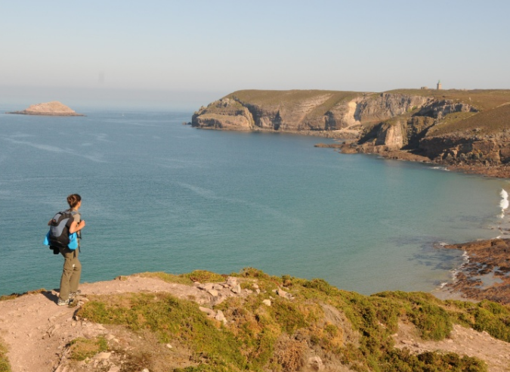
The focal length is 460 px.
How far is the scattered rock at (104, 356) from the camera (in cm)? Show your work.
Edge pixels: (95, 356), (110, 355)
Actual size ≈ 34.3 cm
Size in pixels = sqrt((110 - 95)^2 + (356 - 355)^2) = 15 px
Depth = focal length * actual size / size in pixels = 460 * 34.3 / 15 = 1051.9 cm
